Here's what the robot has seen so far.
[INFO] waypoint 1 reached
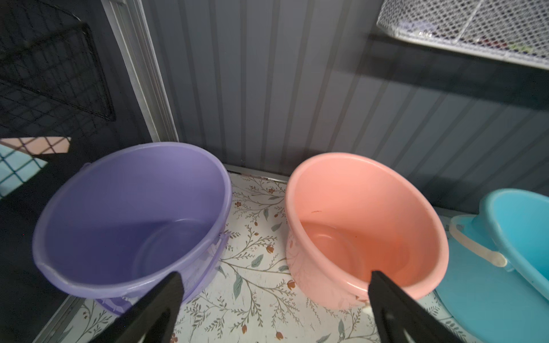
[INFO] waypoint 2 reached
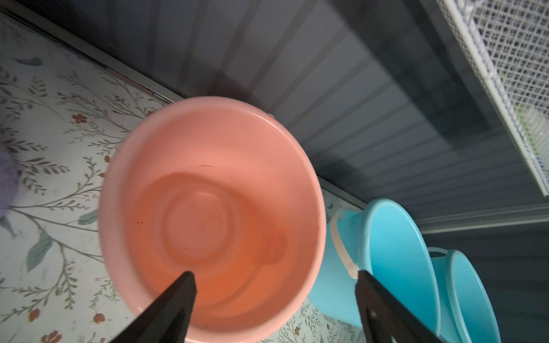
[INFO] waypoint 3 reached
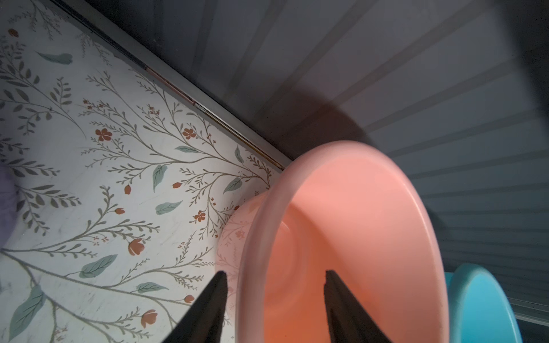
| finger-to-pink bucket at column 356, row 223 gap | 16 centimeters |
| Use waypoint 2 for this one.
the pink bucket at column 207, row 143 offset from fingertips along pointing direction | 18 centimeters |
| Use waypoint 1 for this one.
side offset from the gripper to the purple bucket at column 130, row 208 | Left by 24 centimeters |
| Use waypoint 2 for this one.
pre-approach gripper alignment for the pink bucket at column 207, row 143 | Left by 9 centimeters and up by 0 centimeters |
